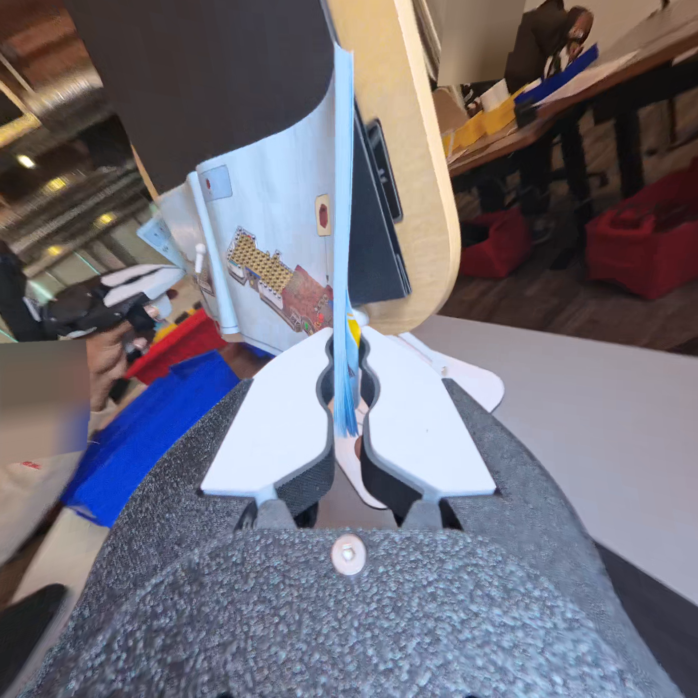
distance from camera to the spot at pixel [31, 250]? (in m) 4.468 m.
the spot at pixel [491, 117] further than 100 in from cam No.
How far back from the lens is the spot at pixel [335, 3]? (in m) 0.107 m.
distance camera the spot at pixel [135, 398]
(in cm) 61.2 cm.
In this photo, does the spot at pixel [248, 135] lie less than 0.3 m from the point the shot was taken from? Yes.
